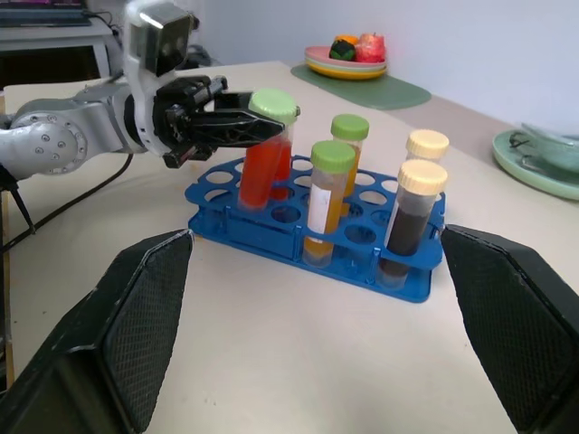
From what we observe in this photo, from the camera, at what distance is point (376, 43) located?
790 mm

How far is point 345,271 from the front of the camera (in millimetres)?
320

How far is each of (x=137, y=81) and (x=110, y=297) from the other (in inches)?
9.40

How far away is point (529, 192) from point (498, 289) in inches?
18.97

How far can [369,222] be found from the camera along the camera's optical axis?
0.319 metres

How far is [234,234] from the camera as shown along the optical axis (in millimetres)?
345

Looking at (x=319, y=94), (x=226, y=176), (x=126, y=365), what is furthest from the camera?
(x=319, y=94)

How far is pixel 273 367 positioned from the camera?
256 millimetres

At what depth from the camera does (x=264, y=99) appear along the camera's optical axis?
0.309m

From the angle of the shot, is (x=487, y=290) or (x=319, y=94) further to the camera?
(x=319, y=94)

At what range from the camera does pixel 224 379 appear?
0.248m

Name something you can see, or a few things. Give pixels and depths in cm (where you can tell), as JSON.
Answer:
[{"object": "bright blue holed plastic rack", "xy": [271, 226], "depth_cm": 32.6}, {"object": "green-capped red-liquid clear plastic tube", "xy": [264, 154]}]

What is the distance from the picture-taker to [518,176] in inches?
18.80

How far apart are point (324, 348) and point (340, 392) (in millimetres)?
35

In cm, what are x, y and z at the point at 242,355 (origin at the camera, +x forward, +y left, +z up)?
(26.3, 3.0, -10.2)

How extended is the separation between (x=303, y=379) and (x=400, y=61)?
0.782m

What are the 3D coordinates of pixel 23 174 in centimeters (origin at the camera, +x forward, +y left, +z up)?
(30.2, 22.4, 3.8)

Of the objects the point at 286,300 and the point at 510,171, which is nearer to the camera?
the point at 286,300
